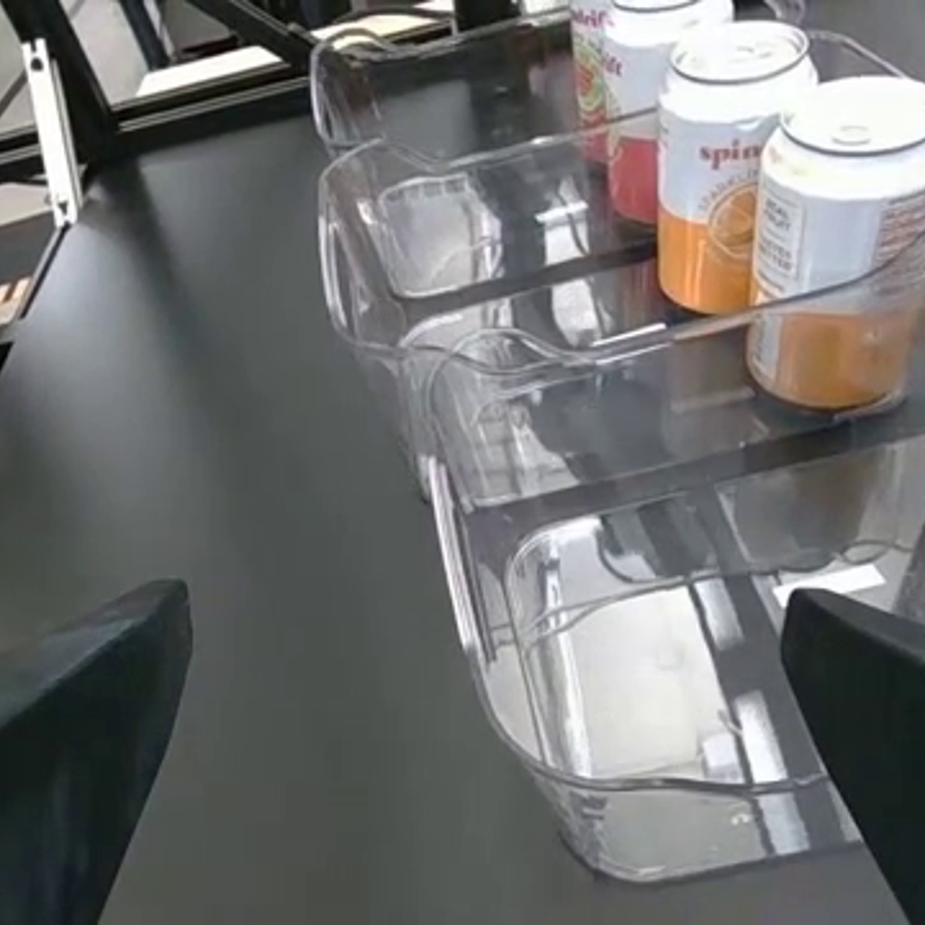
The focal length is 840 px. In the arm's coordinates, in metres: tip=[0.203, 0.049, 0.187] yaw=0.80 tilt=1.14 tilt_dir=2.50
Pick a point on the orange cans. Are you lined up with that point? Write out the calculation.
Orange cans: at (838, 245)
Spot straight below the gripper: below the picture
Gap right in the picture ~ 0.121 m
Gap up in the picture ~ 0.205 m
Picture right, in the arm's axes = (cos(yaw), sin(yaw)) = (cos(0.80), sin(0.80)) = (0.697, 0.717)
Picture up, in the arm's axes = (-sin(yaw), cos(yaw)) = (-0.717, 0.697)
Move = gap right * picture right + gap up * picture up = 0.121 * (0.697, 0.717) + 0.205 * (-0.717, 0.697) = (-0.063, 0.230) m
Goal = tip + move = (0.203, 0.049) + (-0.063, 0.230) = (0.140, 0.279) m
Distance to move = sqrt((-0.063)**2 + 0.230**2) = 0.238 m
Lined up (within 0.02 m)? 0.238 >= 0.02, so no
